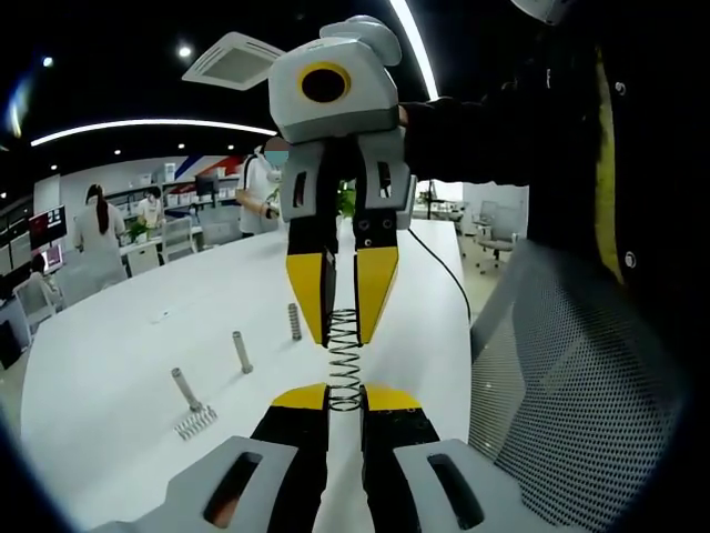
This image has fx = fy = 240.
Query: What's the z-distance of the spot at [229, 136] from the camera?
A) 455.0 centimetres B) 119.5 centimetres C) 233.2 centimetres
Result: A) 455.0 centimetres
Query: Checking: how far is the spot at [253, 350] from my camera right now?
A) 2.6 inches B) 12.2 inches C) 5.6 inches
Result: B) 12.2 inches
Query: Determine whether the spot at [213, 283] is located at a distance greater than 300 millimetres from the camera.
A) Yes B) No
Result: A) Yes
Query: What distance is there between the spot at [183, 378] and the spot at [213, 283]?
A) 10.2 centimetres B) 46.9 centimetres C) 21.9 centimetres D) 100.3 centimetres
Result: B) 46.9 centimetres
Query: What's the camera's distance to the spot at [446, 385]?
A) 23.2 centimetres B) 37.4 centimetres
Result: A) 23.2 centimetres
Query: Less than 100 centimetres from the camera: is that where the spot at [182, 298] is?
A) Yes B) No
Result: A) Yes
